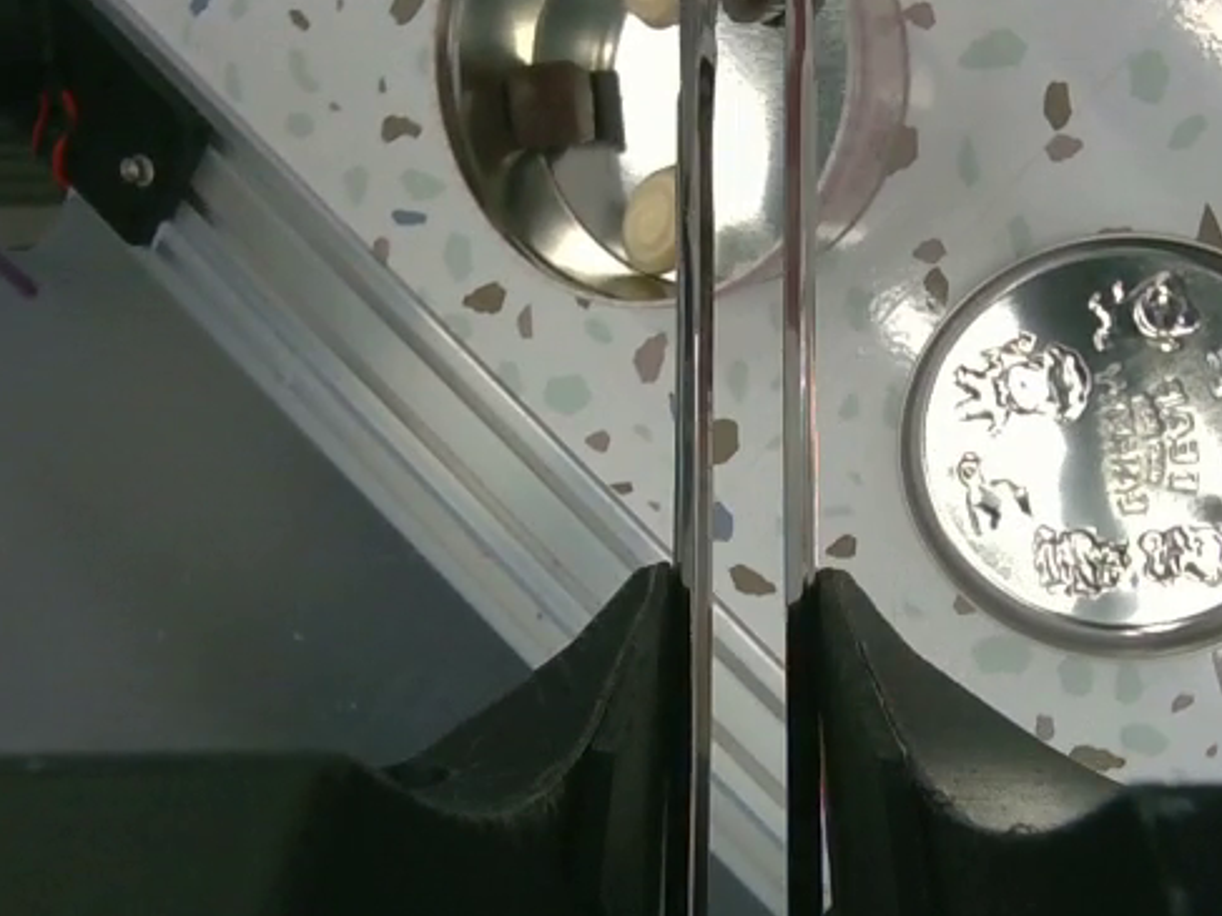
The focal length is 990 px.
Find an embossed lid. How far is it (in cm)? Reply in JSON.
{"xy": [1132, 415], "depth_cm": 31.4}
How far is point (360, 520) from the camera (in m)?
0.440
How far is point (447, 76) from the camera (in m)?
0.306
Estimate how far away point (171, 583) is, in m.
0.495
